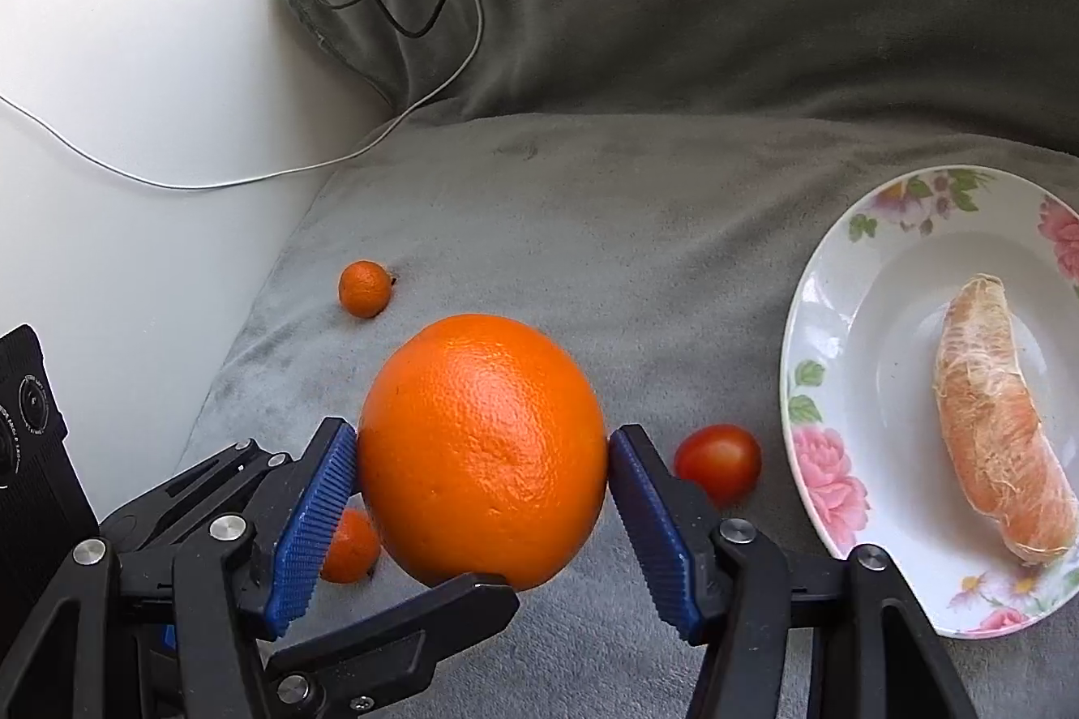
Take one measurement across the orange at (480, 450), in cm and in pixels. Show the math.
Physical span ~ 5.7 cm
Edges: (357, 444), (605, 457)
Apparent span = sqrt((605 - 357)**2 + (457 - 444)**2) = 248 px
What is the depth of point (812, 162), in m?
0.201
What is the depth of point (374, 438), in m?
0.107
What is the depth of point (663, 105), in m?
0.296
